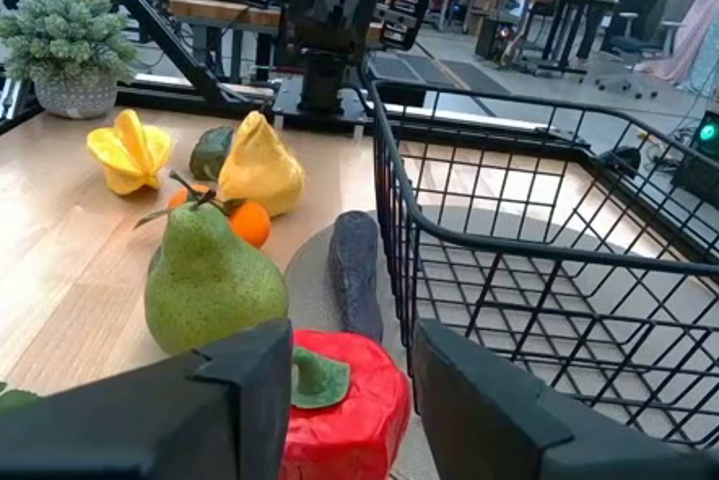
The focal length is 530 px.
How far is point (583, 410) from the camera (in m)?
0.067
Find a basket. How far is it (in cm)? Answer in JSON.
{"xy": [620, 334], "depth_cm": 38.6}
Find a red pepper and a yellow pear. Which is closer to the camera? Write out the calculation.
Red pepper: pixel (345, 435), depth ≈ 18.1 cm
Yellow pear: pixel (262, 173), depth ≈ 44.2 cm
Compare the depths: 18.1 < 44.2
Answer: red pepper
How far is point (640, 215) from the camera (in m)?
0.578
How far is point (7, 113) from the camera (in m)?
0.617
